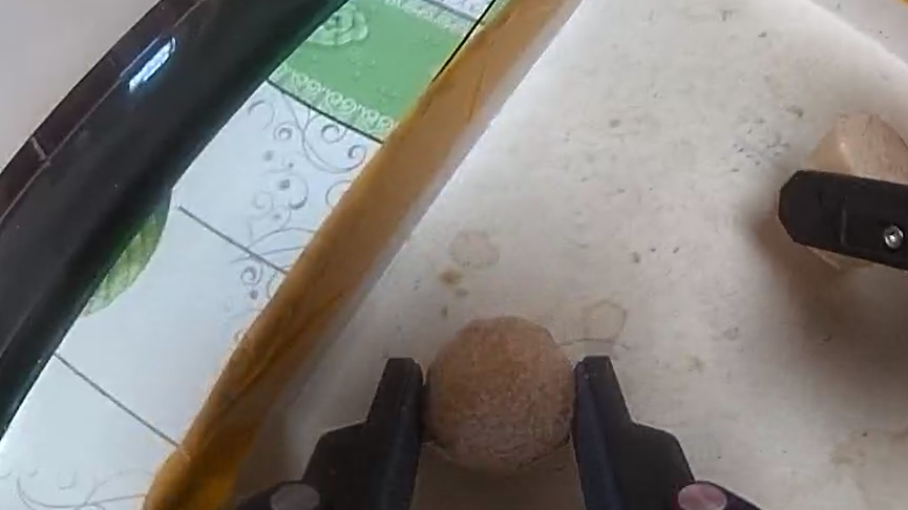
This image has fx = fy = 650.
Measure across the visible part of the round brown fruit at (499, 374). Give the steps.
Physical size ≈ 3.1 cm
Opposite edges: (497, 475), (501, 316)
Size in pixels = √((501 − 497)² + (475 − 316)²) = 159 px
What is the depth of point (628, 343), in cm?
15.2
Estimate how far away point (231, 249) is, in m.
0.15
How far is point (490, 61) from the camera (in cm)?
15.1
